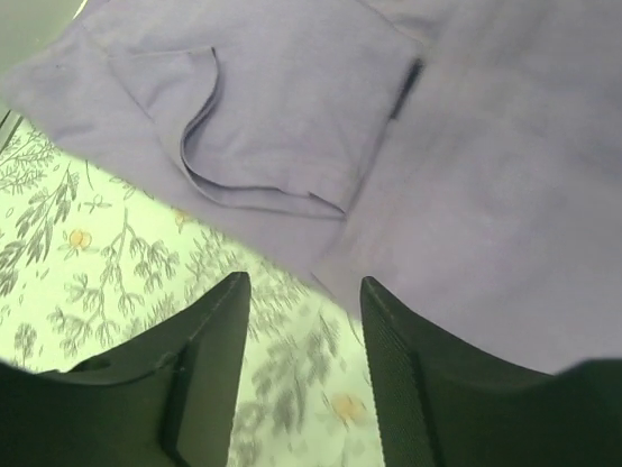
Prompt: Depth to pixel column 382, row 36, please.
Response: 25.2 centimeters.

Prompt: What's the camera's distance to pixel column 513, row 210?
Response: 22.9 centimeters.

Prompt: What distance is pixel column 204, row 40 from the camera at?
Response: 27.8 centimeters.

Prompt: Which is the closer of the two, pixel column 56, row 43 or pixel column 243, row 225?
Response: Pixel column 243, row 225.

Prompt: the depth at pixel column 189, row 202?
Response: 26.7 centimeters.

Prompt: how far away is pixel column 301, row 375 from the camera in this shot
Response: 24.2 centimeters.

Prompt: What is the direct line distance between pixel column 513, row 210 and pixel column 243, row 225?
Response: 14.8 centimeters.

